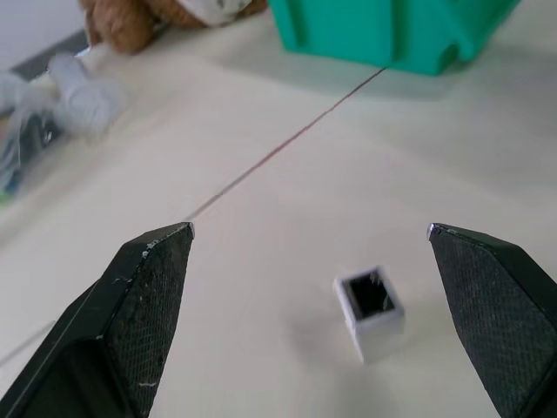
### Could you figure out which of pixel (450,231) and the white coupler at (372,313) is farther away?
The white coupler at (372,313)

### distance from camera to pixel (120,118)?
Approx. 32.1 cm

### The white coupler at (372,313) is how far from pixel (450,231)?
Approx. 4.8 cm

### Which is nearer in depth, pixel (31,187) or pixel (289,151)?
Pixel (289,151)

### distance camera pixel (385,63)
Approx. 24.8 cm

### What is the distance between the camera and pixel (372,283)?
Approx. 12.8 cm

